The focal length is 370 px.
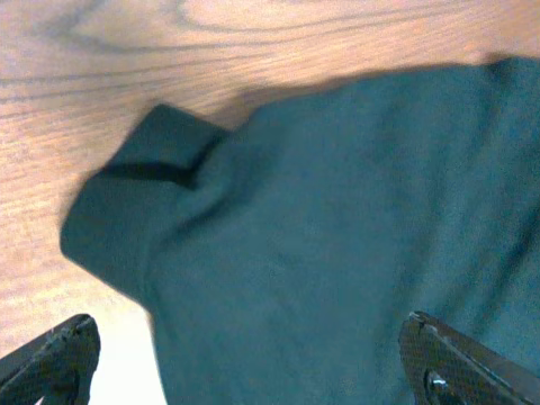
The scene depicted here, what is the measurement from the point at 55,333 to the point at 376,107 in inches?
13.24

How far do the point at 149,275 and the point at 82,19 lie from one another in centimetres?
21.1

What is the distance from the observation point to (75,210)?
264mm

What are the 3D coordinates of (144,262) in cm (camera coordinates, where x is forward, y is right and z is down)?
(27.1, -9.5, 4.5)

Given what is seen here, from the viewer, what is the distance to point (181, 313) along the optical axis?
0.28 m

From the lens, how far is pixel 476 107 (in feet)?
1.28

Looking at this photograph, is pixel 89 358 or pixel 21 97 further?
pixel 21 97

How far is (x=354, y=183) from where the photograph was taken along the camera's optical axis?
33.7 cm

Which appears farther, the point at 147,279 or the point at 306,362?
the point at 306,362

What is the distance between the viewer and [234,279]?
29.4 centimetres

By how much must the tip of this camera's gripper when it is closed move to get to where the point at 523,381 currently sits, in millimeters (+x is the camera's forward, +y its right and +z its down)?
(-30, 50, -3)

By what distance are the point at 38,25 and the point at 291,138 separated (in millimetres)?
222

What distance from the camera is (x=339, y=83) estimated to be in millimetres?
346

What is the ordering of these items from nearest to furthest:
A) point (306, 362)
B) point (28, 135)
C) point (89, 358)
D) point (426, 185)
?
point (89, 358), point (28, 135), point (306, 362), point (426, 185)

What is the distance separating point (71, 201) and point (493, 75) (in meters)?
0.43

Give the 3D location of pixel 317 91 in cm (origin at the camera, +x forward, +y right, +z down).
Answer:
(33.8, 4.3, -10.2)

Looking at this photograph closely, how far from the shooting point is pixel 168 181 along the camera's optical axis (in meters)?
0.29

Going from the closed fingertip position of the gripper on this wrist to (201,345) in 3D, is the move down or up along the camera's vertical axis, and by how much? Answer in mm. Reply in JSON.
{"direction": "down", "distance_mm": 77}

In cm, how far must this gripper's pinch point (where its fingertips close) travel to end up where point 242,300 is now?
20.5

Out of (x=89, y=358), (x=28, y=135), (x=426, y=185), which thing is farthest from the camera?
(x=426, y=185)

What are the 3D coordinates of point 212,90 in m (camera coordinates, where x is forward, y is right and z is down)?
(0.309, -0.050, -0.095)

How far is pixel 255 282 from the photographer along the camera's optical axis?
29.9cm

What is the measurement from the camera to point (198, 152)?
296 millimetres

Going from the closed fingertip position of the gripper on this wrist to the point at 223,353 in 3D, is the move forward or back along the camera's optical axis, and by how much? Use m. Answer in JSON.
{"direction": "forward", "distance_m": 0.189}

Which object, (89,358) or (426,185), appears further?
(426,185)

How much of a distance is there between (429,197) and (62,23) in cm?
35.3

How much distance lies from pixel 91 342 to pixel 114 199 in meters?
0.20
